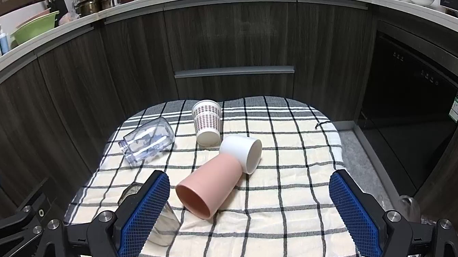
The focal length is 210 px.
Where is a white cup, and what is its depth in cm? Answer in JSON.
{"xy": [243, 152], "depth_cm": 36.6}
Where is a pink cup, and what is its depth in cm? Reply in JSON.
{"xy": [208, 189], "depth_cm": 29.5}
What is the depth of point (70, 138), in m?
0.653
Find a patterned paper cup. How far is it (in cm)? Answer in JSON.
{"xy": [207, 123], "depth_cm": 45.1}
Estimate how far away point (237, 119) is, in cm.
54.9
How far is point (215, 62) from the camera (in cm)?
97.1
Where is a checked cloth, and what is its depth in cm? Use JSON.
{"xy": [280, 238], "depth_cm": 28.1}
